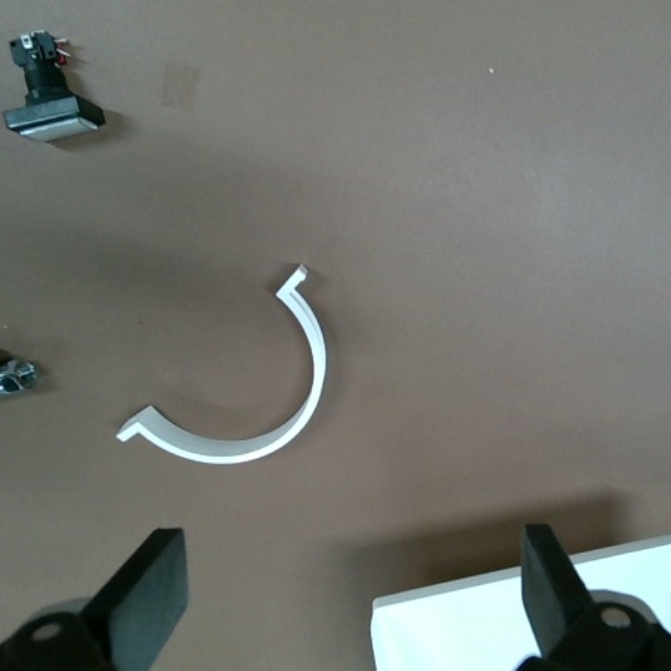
Determine how far the end effector tips are from the white curved clip seen at (160,430).
(A) 66.5 centimeters
(B) 32.7 centimeters
(C) 16.1 centimeters
(D) 135.2 centimeters
(B) 32.7 centimeters
